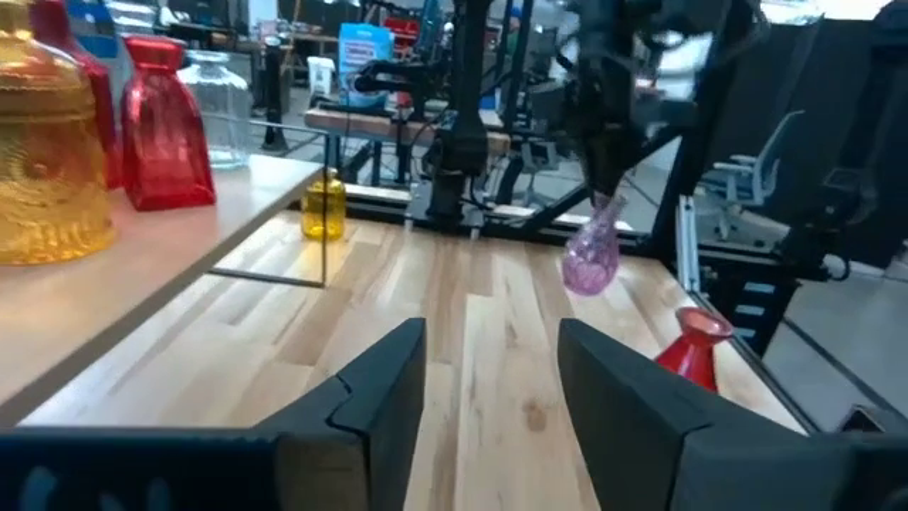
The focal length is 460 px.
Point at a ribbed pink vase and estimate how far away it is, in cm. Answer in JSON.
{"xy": [590, 254], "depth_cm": 48.6}
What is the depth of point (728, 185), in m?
3.628
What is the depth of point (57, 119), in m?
0.222
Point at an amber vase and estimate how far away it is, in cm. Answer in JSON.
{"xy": [54, 206], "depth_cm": 22.9}
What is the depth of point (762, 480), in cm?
4.7
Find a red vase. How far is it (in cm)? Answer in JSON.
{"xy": [168, 183], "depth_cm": 31.7}
